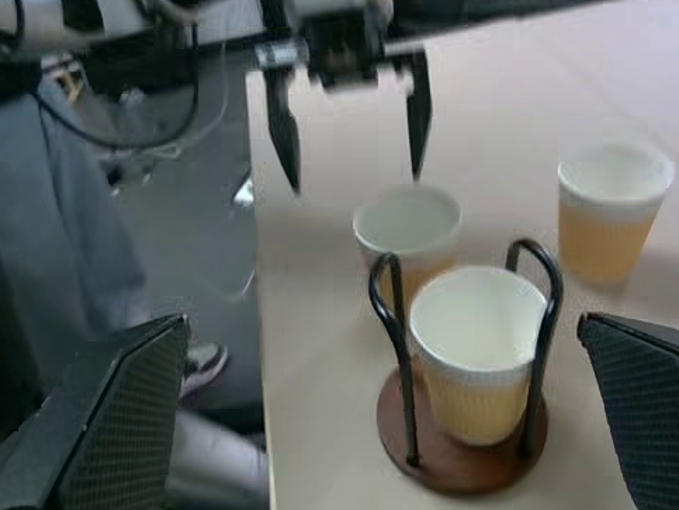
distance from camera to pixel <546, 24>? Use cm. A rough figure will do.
76 centimeters
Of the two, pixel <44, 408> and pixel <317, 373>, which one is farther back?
pixel <317, 373>
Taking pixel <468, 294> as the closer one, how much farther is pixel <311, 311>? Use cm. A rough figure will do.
14 centimeters
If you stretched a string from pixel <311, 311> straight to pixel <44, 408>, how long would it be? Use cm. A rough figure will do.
36 centimeters
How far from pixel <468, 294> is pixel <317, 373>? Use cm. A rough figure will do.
14 centimeters
